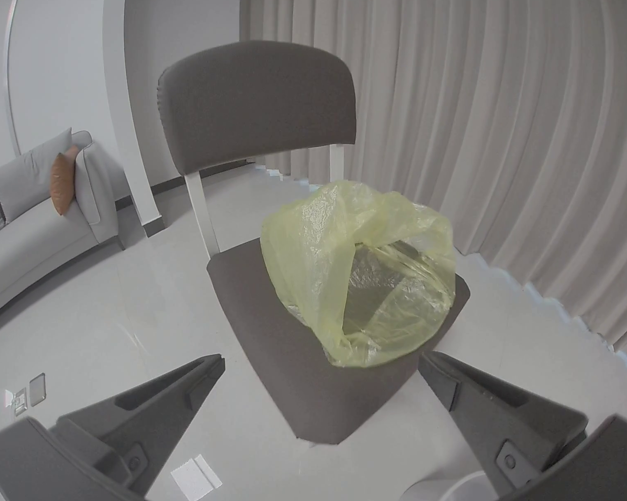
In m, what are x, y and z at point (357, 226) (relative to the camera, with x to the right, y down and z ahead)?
(0.040, -0.022, 0.192)

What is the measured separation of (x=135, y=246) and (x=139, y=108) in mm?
1203

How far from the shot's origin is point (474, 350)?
2.204ft

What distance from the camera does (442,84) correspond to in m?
0.81

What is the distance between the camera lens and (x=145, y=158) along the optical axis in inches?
58.77

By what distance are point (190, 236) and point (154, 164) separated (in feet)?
3.47

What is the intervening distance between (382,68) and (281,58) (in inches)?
44.13

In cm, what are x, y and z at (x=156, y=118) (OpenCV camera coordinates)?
(-135.5, -113.6, 139.4)

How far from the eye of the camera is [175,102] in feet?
0.80

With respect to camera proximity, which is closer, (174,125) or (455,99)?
(174,125)

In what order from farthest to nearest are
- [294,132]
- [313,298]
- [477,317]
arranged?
[477,317], [294,132], [313,298]

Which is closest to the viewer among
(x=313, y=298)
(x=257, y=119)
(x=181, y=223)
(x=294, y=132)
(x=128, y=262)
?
(x=313, y=298)

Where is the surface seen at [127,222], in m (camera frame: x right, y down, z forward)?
(-1.459, -0.222, 1.341)

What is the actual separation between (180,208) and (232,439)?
5.199 feet

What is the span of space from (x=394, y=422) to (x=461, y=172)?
1.20 meters

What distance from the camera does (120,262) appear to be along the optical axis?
0.99 m

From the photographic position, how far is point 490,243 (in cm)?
104.7

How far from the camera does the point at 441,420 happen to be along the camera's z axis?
492 mm

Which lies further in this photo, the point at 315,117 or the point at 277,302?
the point at 315,117

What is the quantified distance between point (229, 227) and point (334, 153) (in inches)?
38.34

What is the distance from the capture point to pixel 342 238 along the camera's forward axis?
189 mm

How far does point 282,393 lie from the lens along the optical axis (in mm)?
227
